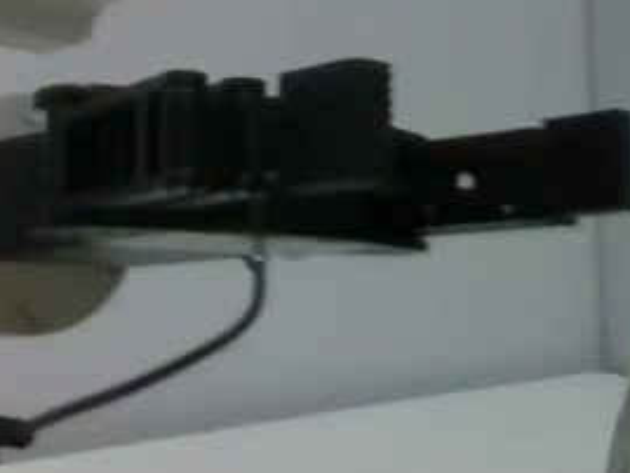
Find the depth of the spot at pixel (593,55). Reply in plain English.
The estimated depth of the spot at pixel (593,55) from the camera is 878 mm.

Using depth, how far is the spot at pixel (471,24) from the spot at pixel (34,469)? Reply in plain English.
The direct distance between the spot at pixel (471,24) and the spot at pixel (34,469) works out to 369 mm.

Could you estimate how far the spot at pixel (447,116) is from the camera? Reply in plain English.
The distance from the camera to the spot at pixel (447,116) comes out to 898 mm.

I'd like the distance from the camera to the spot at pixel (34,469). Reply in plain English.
In this image, the depth of the spot at pixel (34,469) is roughly 786 mm.

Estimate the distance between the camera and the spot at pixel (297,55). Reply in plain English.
The photo places the spot at pixel (297,55) at a depth of 866 mm.

